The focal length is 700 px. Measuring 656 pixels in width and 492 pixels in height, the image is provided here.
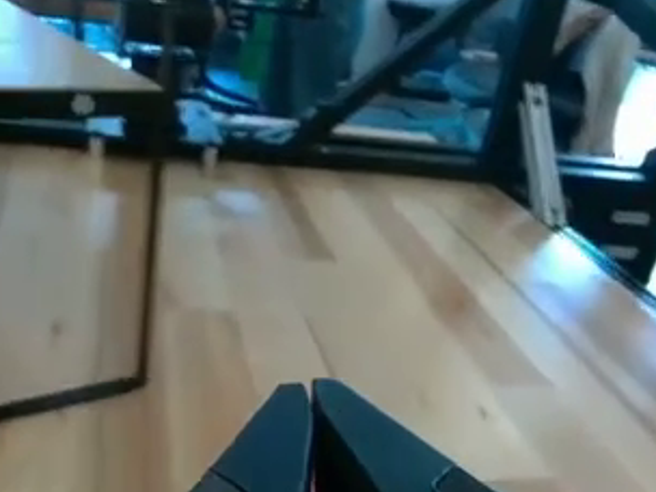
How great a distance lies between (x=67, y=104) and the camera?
0.255 metres

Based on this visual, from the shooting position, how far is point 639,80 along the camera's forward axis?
2207 millimetres

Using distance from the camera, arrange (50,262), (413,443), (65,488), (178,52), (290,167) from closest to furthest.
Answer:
(413,443)
(65,488)
(50,262)
(178,52)
(290,167)

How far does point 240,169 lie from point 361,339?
301 mm

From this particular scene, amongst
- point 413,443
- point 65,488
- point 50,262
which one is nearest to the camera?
point 413,443

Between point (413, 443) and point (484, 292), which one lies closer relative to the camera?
point (413, 443)

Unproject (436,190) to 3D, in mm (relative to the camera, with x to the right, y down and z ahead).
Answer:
(104, -53, 713)

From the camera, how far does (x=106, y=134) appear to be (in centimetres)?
63.7

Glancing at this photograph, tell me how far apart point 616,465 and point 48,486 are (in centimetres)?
26.8

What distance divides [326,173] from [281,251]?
0.206 meters

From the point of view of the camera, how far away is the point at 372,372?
389mm

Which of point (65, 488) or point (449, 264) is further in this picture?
point (449, 264)

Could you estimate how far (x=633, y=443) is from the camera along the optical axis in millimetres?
376

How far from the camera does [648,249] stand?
0.839 metres

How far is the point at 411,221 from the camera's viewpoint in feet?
2.039

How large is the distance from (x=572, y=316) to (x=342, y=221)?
19.3cm

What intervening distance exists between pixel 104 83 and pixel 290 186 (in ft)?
1.260

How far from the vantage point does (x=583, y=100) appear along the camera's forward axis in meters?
2.185

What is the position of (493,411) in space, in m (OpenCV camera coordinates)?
(0.086, 0.087, 0.377)

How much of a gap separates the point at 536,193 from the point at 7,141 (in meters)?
0.498

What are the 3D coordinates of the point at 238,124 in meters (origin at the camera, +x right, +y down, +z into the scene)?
(-0.094, -0.125, 0.723)

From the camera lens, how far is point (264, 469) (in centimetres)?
7.3

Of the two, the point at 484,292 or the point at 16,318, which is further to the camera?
the point at 484,292
